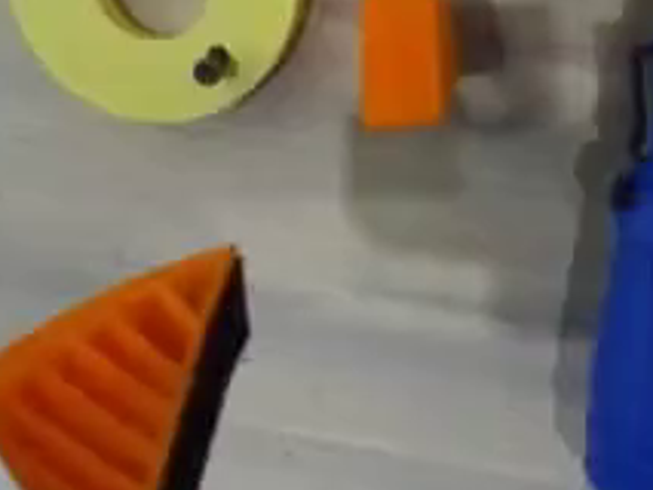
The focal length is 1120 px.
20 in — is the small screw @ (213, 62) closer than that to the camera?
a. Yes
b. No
a. Yes
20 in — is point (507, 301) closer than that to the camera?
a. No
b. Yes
b. Yes
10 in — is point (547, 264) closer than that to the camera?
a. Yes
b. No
b. No
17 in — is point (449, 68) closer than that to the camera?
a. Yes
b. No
a. Yes
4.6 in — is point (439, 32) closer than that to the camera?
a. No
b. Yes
a. No
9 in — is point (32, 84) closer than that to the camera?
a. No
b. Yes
a. No
